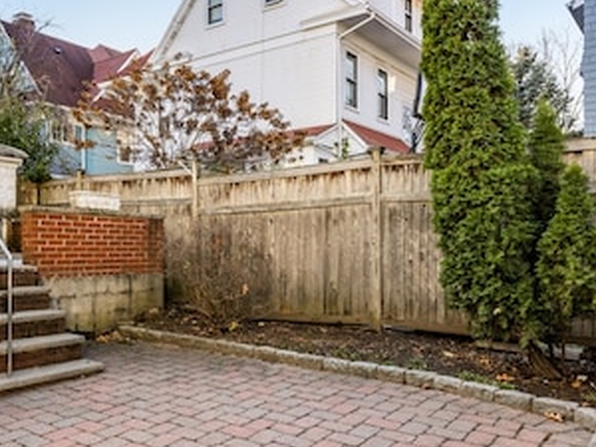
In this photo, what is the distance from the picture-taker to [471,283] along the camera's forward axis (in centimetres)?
512

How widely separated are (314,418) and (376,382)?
112 centimetres

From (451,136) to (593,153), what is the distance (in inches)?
58.2

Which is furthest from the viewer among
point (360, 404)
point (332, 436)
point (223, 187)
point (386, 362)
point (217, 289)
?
point (223, 187)

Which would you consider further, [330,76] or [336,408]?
[330,76]

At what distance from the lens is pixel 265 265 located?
730 centimetres

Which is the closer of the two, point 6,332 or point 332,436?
point 332,436

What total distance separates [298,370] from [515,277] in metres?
1.96

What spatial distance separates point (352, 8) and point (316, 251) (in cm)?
900

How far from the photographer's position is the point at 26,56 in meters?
18.4

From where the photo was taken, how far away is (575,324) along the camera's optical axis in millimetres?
5892

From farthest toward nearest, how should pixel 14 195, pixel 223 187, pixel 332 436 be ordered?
pixel 14 195, pixel 223 187, pixel 332 436

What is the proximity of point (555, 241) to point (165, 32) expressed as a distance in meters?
14.9

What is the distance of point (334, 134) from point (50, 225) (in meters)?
9.57

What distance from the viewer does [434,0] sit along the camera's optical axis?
213 inches

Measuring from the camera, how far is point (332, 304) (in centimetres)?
693

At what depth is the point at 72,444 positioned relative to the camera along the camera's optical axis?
3177 millimetres

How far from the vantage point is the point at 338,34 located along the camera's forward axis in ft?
47.9

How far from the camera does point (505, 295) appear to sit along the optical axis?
4.90 metres

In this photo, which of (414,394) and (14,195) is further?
(14,195)

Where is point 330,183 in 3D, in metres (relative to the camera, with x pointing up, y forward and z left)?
(0.46, 7.07, -0.34)

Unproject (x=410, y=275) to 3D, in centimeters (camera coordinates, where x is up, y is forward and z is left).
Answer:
(-58, 652, -117)

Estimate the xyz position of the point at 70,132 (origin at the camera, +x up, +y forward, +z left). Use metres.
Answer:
(3.07, 18.28, 7.64)
